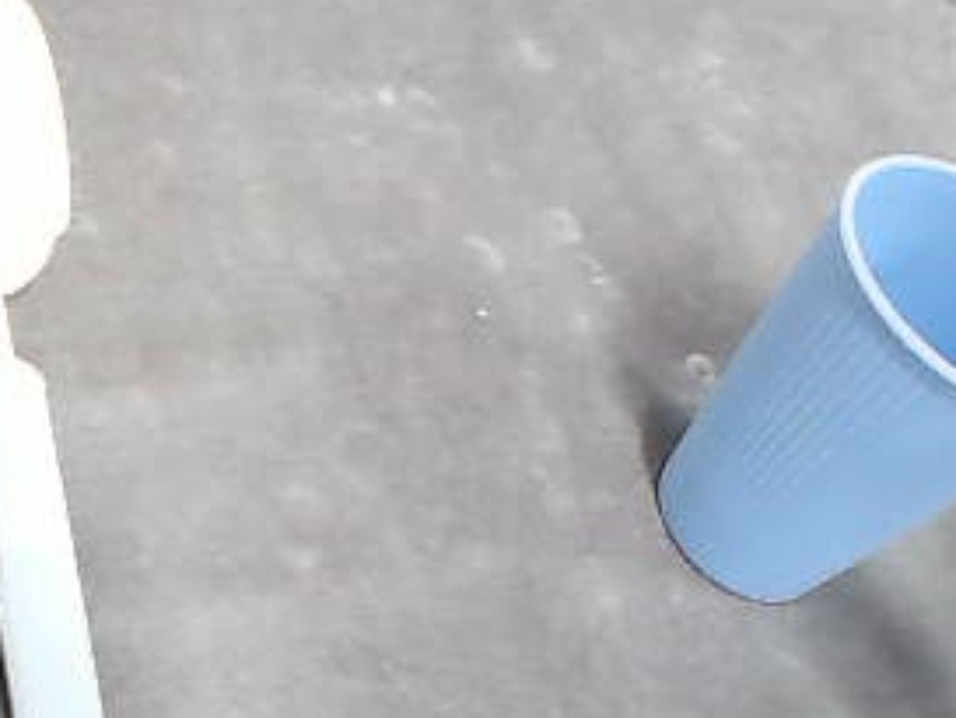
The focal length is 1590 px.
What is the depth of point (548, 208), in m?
0.52
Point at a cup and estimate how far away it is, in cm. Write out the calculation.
Pixel: (891, 436)
Edge pixels: (798, 266), (943, 506)
Apparent size = √((943 - 798)² + (506 - 266)²) = 280 px
Actual size ≈ 7.3 cm
Depth = focal length × actual size / apparent size = 1590 × 7.3 / 280 = 41.5 cm
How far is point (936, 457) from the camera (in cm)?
39.6
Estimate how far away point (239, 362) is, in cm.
43.0
